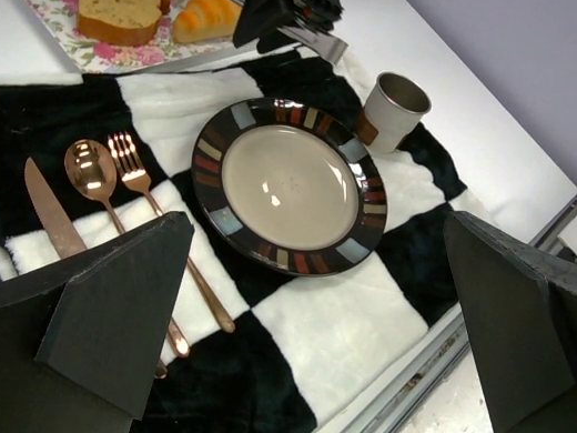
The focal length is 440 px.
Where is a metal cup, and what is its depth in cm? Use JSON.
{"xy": [397, 104], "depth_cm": 57.0}
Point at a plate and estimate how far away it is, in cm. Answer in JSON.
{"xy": [289, 185], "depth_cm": 47.5}
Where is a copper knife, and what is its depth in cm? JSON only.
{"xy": [61, 232], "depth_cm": 34.3}
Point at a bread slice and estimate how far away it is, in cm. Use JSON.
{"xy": [123, 6], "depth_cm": 50.5}
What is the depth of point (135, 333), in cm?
11.1
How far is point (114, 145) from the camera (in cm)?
40.8
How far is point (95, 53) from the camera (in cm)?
47.7
